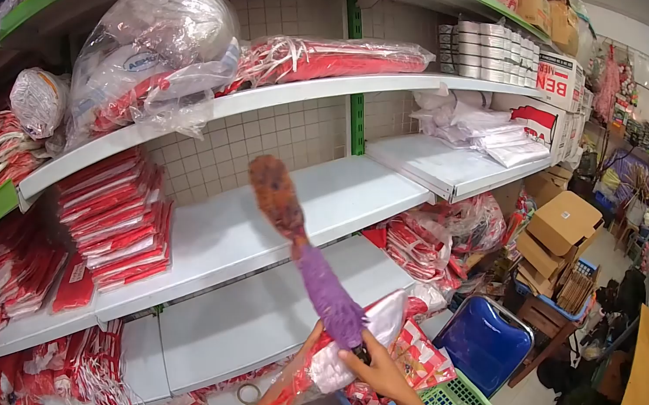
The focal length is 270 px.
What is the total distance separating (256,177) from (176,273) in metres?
0.260

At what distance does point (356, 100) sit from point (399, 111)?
0.759 ft

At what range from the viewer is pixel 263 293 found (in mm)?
850

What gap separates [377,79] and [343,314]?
42.8 centimetres

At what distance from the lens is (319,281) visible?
0.394 metres

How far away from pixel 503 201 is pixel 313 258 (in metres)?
1.403

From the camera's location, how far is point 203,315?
0.788 m

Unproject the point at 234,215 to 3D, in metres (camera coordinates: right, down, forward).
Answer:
(-0.227, 0.031, 0.655)

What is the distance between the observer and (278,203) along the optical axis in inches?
16.81

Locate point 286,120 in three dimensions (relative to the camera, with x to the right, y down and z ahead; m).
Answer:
(-0.117, -0.256, 0.803)

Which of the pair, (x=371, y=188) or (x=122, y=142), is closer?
(x=122, y=142)

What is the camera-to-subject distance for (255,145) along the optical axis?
79.1cm

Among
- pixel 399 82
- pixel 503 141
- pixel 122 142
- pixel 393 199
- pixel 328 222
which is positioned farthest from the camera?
pixel 503 141

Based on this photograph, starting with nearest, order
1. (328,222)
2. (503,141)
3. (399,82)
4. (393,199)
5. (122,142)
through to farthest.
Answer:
(122,142) < (399,82) < (328,222) < (393,199) < (503,141)

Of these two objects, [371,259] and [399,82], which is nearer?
[399,82]

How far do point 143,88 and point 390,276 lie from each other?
0.875m

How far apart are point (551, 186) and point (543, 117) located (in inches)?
20.37

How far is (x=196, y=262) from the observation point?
0.506m

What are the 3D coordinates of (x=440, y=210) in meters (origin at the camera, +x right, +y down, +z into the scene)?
(0.503, 0.030, 1.085)

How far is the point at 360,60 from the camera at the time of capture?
1.624ft

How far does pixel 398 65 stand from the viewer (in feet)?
1.870

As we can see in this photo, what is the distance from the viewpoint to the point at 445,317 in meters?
1.383

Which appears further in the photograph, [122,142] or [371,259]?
[371,259]
